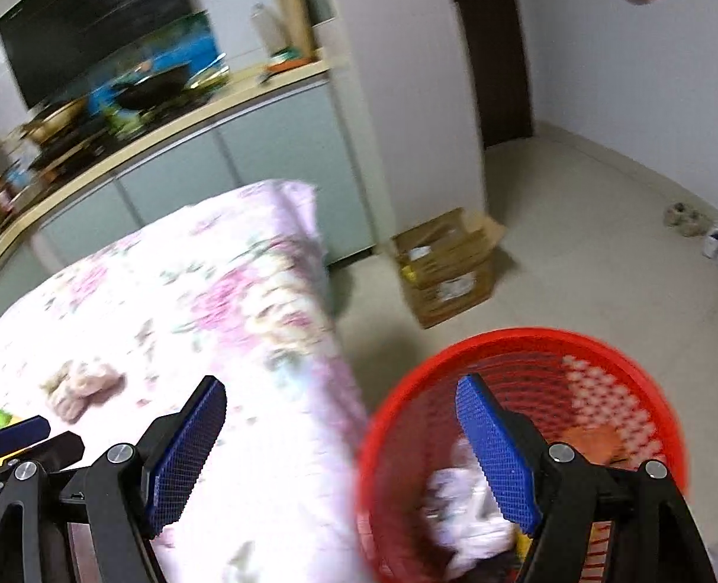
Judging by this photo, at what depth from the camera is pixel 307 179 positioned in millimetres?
1174

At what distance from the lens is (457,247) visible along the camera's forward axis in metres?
1.004

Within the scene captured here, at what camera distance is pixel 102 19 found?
0.860m

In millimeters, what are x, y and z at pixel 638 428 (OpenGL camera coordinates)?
(195, -95, -184)

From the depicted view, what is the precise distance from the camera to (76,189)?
886 millimetres

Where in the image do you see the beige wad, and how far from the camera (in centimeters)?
(81, 387), 24.6 centimeters

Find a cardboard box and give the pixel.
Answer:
[448, 266]

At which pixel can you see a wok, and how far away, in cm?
(150, 89), 93.9 cm

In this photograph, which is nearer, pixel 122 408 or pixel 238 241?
pixel 122 408

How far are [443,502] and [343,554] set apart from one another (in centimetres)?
13.4

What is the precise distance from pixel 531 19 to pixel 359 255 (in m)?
1.746

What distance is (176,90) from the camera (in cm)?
106.0

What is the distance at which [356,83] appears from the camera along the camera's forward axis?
0.815m

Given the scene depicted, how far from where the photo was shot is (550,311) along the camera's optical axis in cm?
104.2

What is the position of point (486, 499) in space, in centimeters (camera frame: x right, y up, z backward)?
(10.4, -16.6, -24.4)

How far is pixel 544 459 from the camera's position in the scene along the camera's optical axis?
7.1 centimetres

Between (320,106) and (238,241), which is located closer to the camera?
(238,241)

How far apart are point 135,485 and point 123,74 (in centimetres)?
174.1

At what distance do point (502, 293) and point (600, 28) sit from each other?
1475 mm

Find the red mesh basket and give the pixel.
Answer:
(547, 389)
